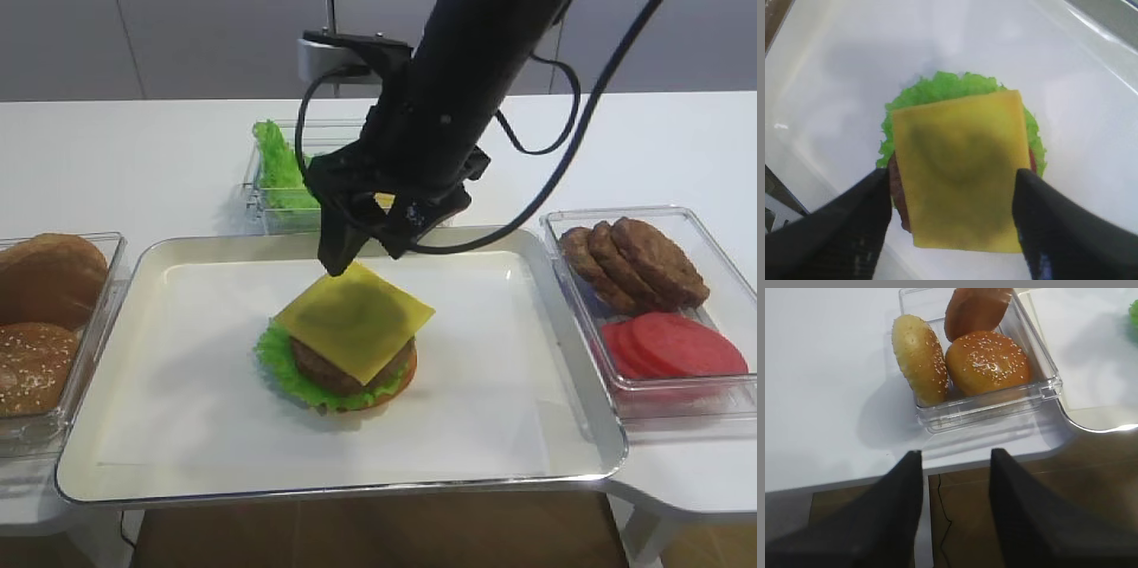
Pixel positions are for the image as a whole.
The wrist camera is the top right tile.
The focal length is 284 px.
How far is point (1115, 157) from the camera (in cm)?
18.4
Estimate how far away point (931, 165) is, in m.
0.175
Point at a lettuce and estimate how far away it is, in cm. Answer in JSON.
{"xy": [957, 81], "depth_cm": 19.3}
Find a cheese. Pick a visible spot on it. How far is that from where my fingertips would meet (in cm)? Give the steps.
Where the fingertips would meet: at (951, 189), depth ≈ 12.2 cm
Cheese: at (963, 169), depth ≈ 16.9 cm
Forward = object depth - fingertip depth = 16.9 - 12.2 = 4.7 cm
Right of the fingertips ≈ 0.7 cm
Down from the fingertips ≈ -0.2 cm
Straight-line distance = √(forward² + right² + down²) = √(4.7² + 0.7² + (-0.2)²) = 4.8 cm
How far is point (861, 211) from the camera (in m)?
0.088
